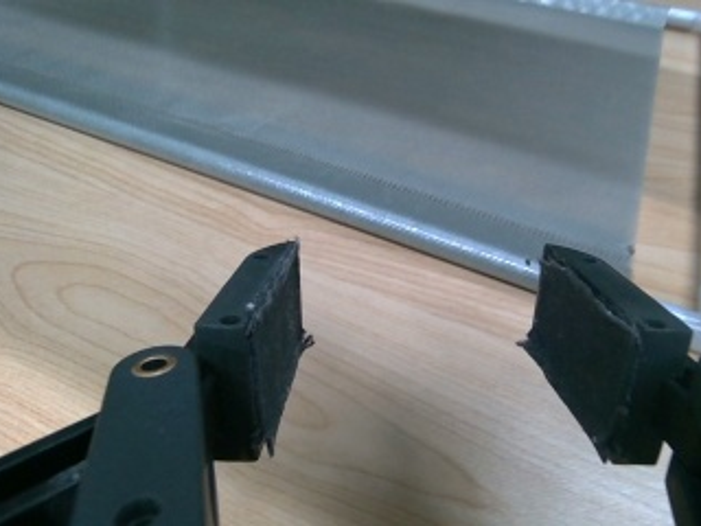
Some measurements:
the spot at 82,209 depth estimate: 193 mm
the spot at 7,323 depth estimate: 159 mm
the spot at 371,353 depth estimate: 148 mm
